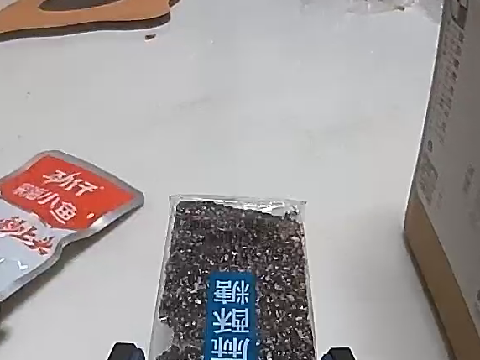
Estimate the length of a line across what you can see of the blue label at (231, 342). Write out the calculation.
Actual size ~ 1.3 cm
Opposite edges: (203, 342), (257, 343)
Apparent size = sqrt((257 - 203)**2 + (343 - 342)**2) = 54 px
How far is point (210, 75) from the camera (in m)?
0.315
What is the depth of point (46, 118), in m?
0.279
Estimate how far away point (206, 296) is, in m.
0.139
